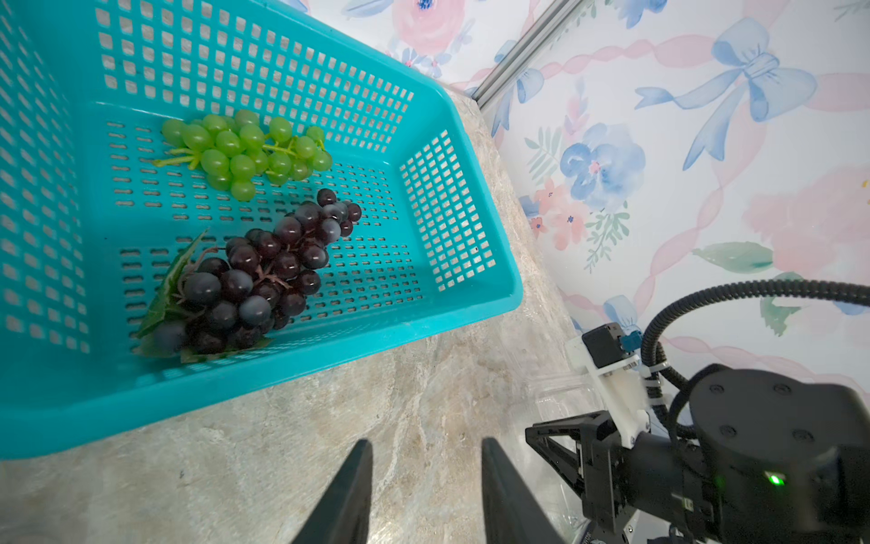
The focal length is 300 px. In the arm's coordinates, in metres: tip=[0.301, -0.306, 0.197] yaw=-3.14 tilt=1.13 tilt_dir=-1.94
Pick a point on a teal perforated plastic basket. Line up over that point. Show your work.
Teal perforated plastic basket: pixel (107, 66)
Where the gripper would land: (272, 461)
Error right in the picture ≈ -0.175 m
Error up in the picture ≈ 0.222 m
Picture right, in the arm's axes = (cos(yaw), sin(yaw)) = (cos(-3.14), sin(-3.14)) = (-1.000, -0.002)
Picture up, in the arm's axes = (-sin(yaw), cos(yaw)) = (0.002, -1.000)
Move = error right × picture right + error up × picture up = -0.175 × (-1.000, -0.002) + 0.222 × (0.002, -1.000) = (0.175, -0.222) m
Goal = tip + move = (0.301, -0.306) + (0.175, -0.222) = (0.476, -0.528) m
Distance to move = √(0.175² + (-0.222)²) = 0.283 m
Already lined up (within 0.02 m)? 0.283 ≥ 0.02, so no
